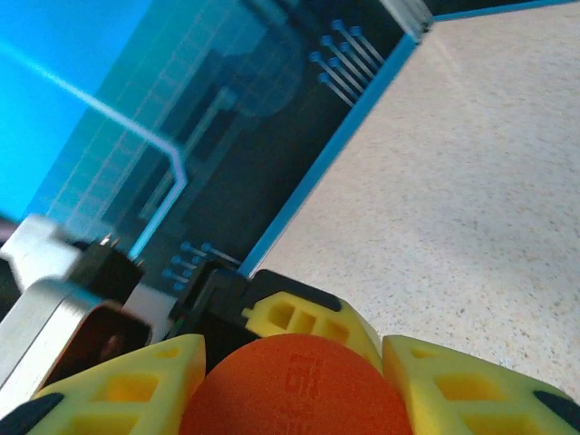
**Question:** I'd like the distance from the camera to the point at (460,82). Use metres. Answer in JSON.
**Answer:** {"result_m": 0.542}

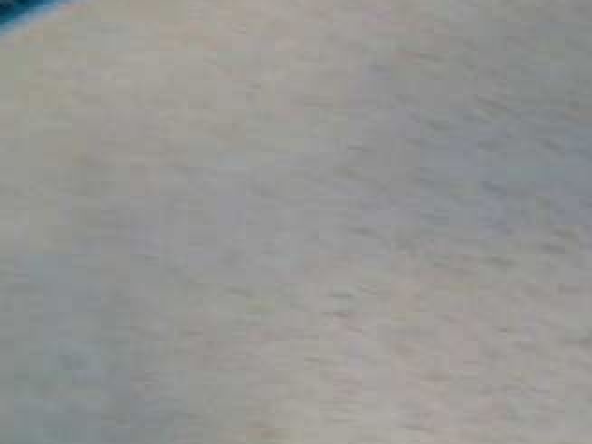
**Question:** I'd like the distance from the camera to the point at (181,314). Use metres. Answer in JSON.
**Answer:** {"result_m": 0.356}

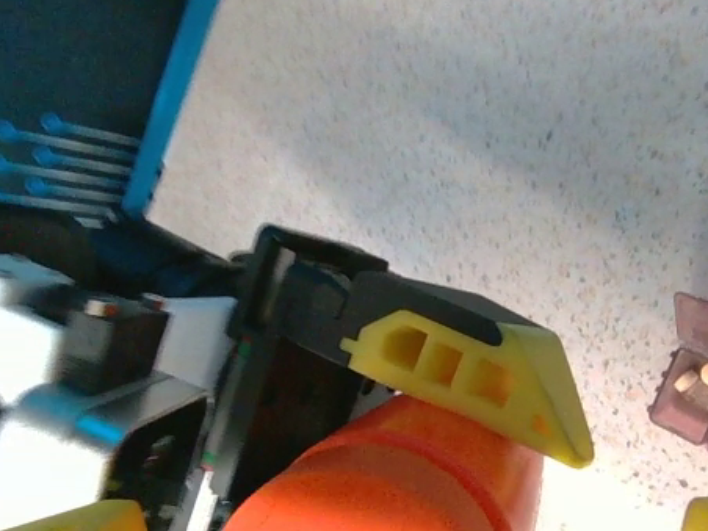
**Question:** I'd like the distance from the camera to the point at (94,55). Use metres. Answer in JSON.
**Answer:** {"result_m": 0.654}

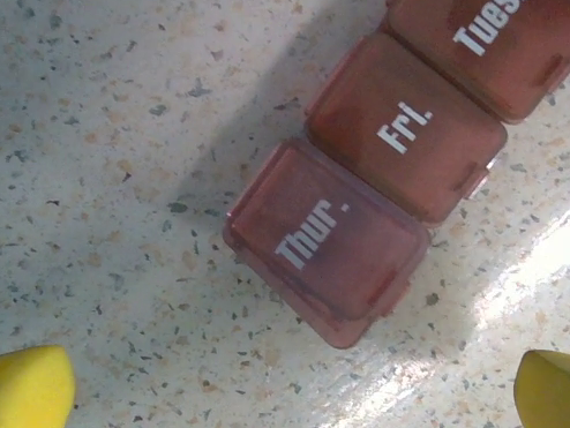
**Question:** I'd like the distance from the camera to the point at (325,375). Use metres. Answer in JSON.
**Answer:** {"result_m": 0.128}

